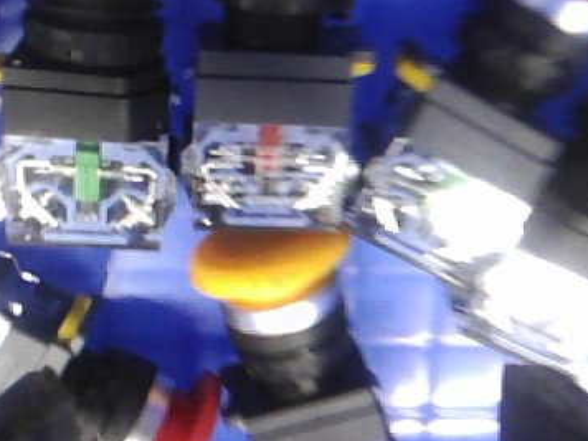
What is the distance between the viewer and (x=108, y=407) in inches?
7.10

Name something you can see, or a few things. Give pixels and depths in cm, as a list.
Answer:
- yellow button [268, 263]: 16.8 cm

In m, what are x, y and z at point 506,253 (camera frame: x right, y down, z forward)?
(0.044, 0.007, 0.168)

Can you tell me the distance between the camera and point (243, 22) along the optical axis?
0.509 feet

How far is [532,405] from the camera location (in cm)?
10.4

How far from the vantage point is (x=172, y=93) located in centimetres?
16.5

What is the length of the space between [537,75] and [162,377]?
4.20 inches

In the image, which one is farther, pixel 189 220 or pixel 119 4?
pixel 189 220

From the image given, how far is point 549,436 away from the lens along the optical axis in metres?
0.10

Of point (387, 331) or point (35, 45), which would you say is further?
point (387, 331)

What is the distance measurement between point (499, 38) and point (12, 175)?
10.0 centimetres

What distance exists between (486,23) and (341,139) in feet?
0.13

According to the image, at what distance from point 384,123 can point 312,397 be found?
0.06 metres

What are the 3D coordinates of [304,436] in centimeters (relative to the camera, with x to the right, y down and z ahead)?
(0.2, 4.9, 18.5)

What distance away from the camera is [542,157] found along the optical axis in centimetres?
16.1

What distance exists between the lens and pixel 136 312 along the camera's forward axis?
20.5 centimetres

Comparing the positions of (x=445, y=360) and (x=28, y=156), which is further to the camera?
(x=445, y=360)

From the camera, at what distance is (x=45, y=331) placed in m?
0.18
